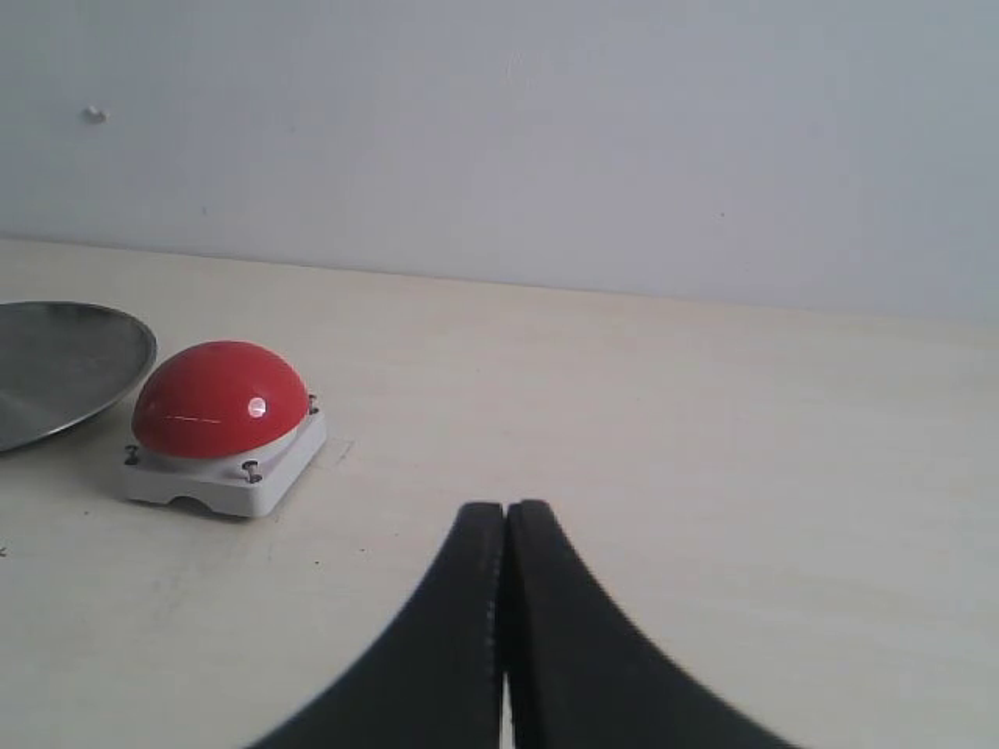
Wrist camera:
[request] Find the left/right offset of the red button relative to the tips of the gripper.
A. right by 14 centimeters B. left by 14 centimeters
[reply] B
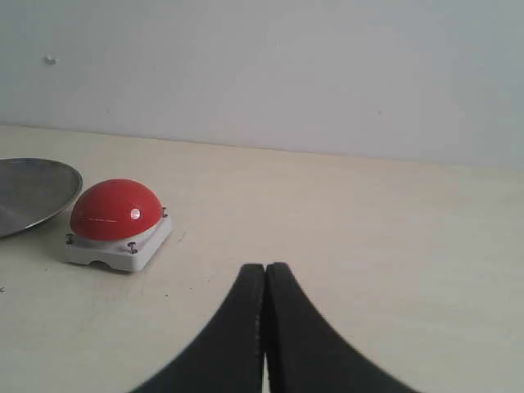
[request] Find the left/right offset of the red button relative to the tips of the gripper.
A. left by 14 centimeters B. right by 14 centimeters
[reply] A
